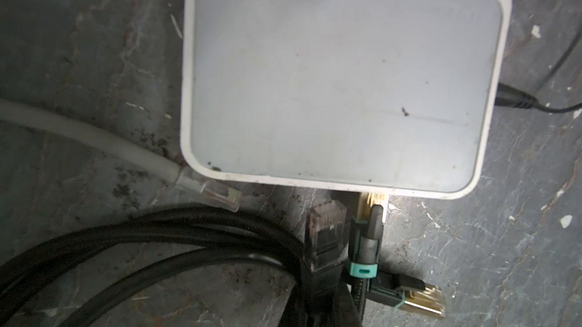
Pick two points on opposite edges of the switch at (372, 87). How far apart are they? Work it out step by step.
True span ≈ 10.4 cm
Endpoints: (182, 81), (496, 91)
Apparent span = √((496 - 182)² + (91 - 81)²) = 314 px
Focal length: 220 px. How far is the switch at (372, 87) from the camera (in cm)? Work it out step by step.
Depth = focal length · true span / apparent span = 220 · 10.4 / 314 = 7.3 cm
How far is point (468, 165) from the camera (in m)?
0.082
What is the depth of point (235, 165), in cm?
7.2
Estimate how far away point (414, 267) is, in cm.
11.4
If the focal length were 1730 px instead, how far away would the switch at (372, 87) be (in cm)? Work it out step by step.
Depth = focal length · true span / apparent span = 1730 · 10.4 / 314 = 57.3 cm
